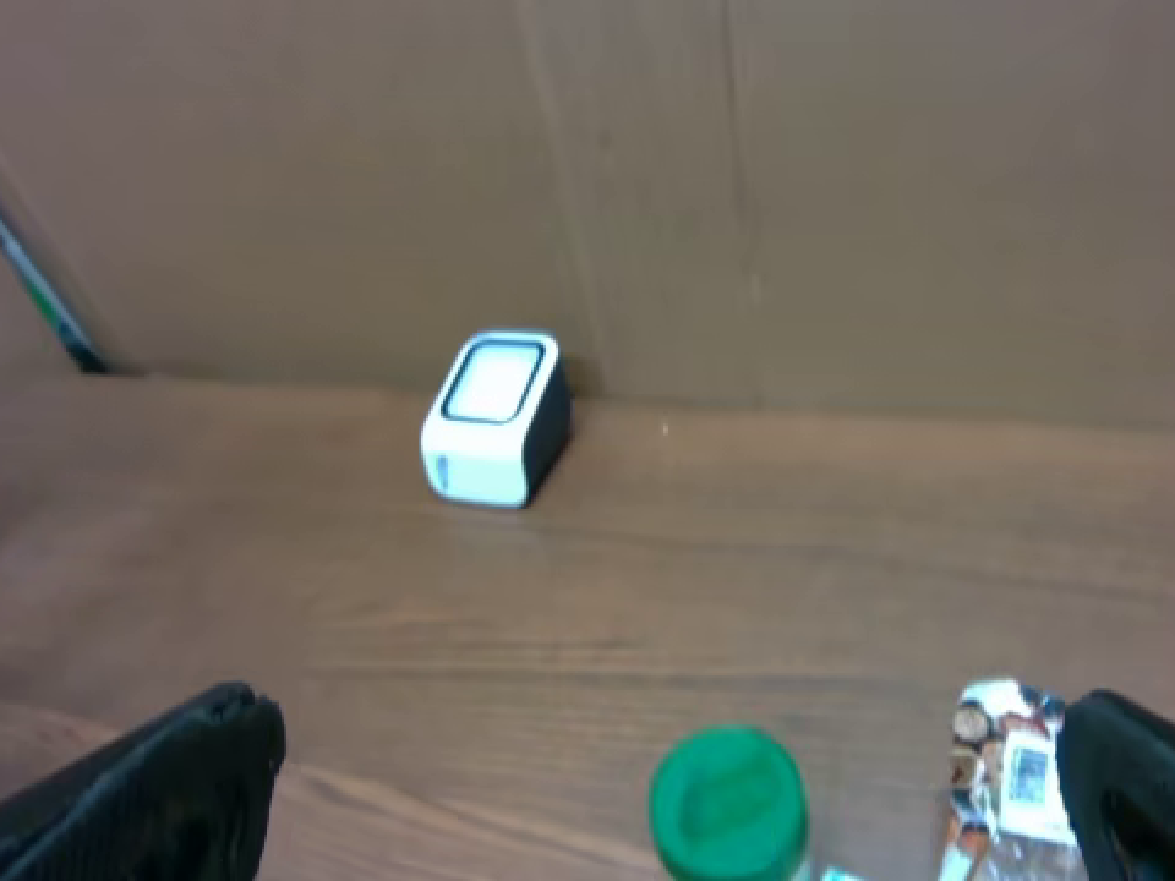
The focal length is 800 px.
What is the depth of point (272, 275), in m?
0.769
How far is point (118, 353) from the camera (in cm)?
93.1
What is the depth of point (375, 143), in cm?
63.4
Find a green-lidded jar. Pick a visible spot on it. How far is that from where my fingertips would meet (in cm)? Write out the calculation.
Where the fingertips would meet: pixel (684, 729), depth ≈ 9.5 cm
Green-lidded jar: pixel (728, 796), depth ≈ 32.8 cm
Ahead = object depth - fingertip depth = 32.8 - 9.5 = 23.3 cm
Right of the fingertips ≈ 1.8 cm
Down from the fingertips ≈ 11.4 cm
Straight-line distance = √(ahead² + right² + down²) = √(23.3² + 1.8² + 11.4²) = 26.0 cm
